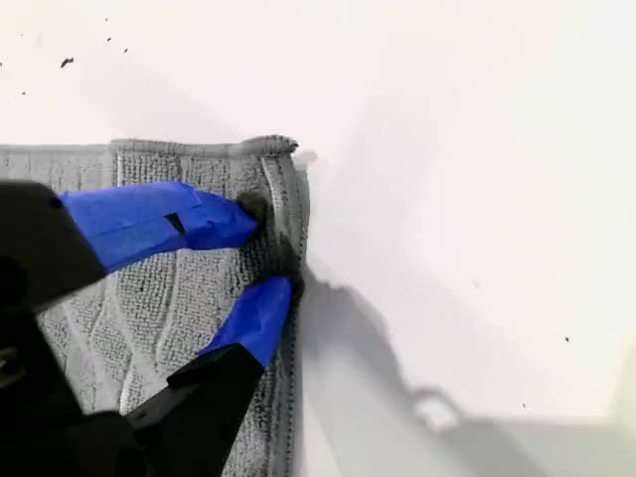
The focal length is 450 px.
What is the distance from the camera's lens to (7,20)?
17.6 cm
